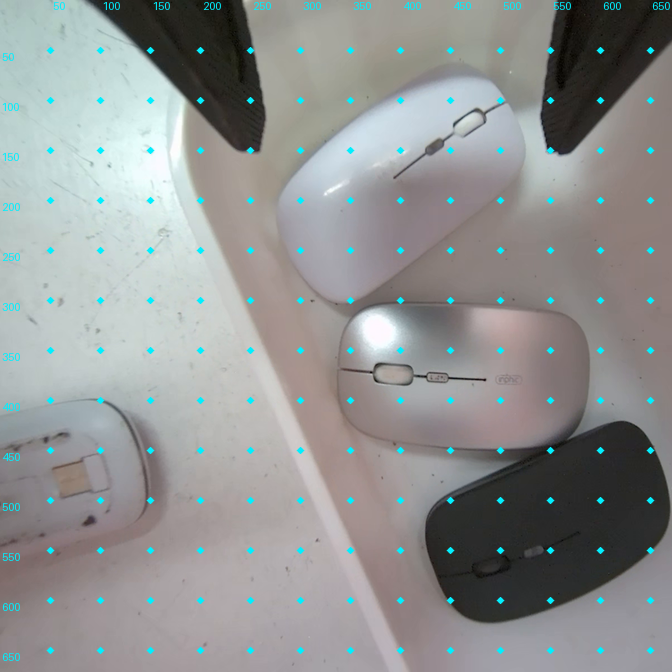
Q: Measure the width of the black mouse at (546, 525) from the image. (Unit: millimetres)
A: roughly 59 mm
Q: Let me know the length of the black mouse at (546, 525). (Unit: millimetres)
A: roughly 109 mm
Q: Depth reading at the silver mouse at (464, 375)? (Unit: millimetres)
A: roughly 153 mm
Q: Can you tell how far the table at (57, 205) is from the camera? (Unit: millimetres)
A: roughly 170 mm
